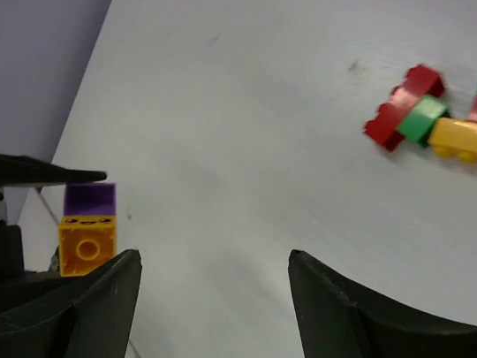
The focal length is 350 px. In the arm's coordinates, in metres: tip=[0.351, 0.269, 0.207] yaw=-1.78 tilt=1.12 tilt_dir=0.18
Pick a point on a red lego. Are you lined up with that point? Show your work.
Red lego: at (423, 80)
Going straight down, the gripper lands at: (359, 254)
Offset right in the image ~ 0.064 m
Offset up in the image ~ 0.128 m
Image right, in the arm's axes = (cos(yaw), sin(yaw)) = (cos(-1.78), sin(-1.78)) = (-0.208, -0.978)
Image up, in the arm's axes = (-sin(yaw), cos(yaw)) = (0.978, -0.208)
Move = offset right * image right + offset up * image up = 0.064 * (-0.208, -0.978) + 0.128 * (0.978, -0.208) = (0.112, -0.089) m
New position = tip + move = (0.351, 0.269) + (0.112, -0.089) = (0.463, 0.180) m
Length of the move = sqrt(0.112**2 + (-0.089)**2) = 0.143 m
Lined up (within 0.02 m)? 0.143 >= 0.02, so no
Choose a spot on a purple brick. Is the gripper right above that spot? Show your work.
Purple brick: at (86, 198)
Going straight down, the gripper lands at: (359, 254)
Offset right in the image ~ -0.105 m
Offset up in the image ~ 0.036 m
Image right, in the arm's axes = (cos(yaw), sin(yaw)) = (cos(-1.78), sin(-1.78)) = (-0.208, -0.978)
Image up, in the arm's axes = (-sin(yaw), cos(yaw)) = (0.978, -0.208)
Move = offset right * image right + offset up * image up = -0.105 * (-0.208, -0.978) + 0.036 * (0.978, -0.208) = (0.057, 0.095) m
New position = tip + move = (0.351, 0.269) + (0.057, 0.095) = (0.408, 0.364) m
Length of the move = sqrt(0.057**2 + 0.095**2) = 0.111 m
Lined up (within 0.02 m)? 0.111 >= 0.02, so no
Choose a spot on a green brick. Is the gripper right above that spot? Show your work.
Green brick: at (417, 125)
Going straight down, the gripper lands at: (359, 254)
Offset right in the image ~ 0.057 m
Offset up in the image ~ 0.096 m
Image right, in the arm's axes = (cos(yaw), sin(yaw)) = (cos(-1.78), sin(-1.78)) = (-0.208, -0.978)
Image up, in the arm's axes = (-sin(yaw), cos(yaw)) = (0.978, -0.208)
Move = offset right * image right + offset up * image up = 0.057 * (-0.208, -0.978) + 0.096 * (0.978, -0.208) = (0.082, -0.076) m
New position = tip + move = (0.351, 0.269) + (0.082, -0.076) = (0.433, 0.193) m
Length of the move = sqrt(0.082**2 + (-0.076)**2) = 0.112 m
Lined up (within 0.02 m)? 0.112 >= 0.02, so no
